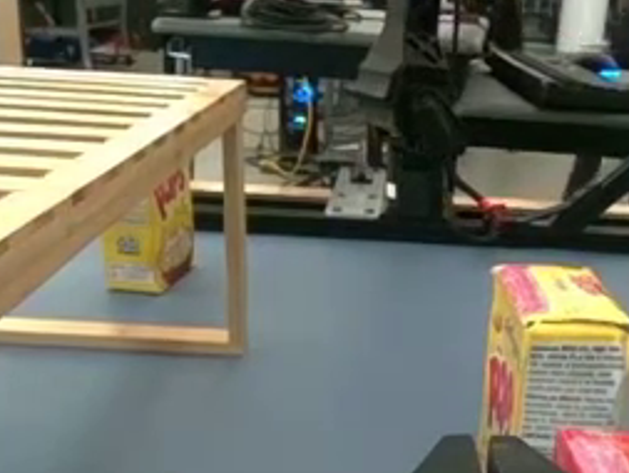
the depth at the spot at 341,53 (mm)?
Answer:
Approximately 1145 mm.
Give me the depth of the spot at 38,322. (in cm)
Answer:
55 cm from the camera.
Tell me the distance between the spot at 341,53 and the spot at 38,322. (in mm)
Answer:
Best guess: 702 mm.
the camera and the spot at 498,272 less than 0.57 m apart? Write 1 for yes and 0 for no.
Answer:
1
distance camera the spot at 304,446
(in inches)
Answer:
Around 17 in.
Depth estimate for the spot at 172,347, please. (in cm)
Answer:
53 cm from the camera.
